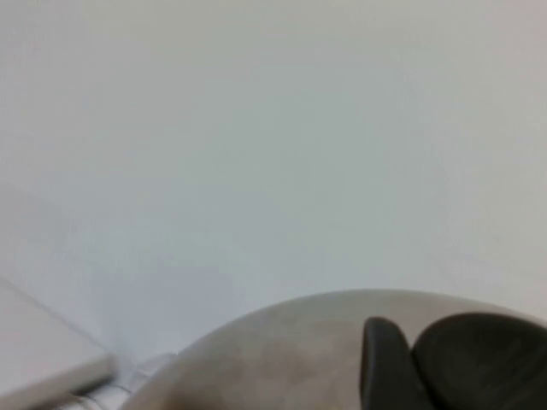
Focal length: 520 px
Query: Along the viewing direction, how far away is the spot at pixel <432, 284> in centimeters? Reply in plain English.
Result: That's 37.4 centimeters.
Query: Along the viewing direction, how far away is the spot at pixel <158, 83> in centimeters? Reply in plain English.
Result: That's 54.6 centimeters.
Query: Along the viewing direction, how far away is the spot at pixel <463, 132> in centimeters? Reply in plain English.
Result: That's 33.7 centimeters.
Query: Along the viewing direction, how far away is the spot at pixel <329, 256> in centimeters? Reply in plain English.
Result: That's 43.7 centimeters.
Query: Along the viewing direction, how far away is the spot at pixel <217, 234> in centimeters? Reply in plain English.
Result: That's 53.5 centimeters.
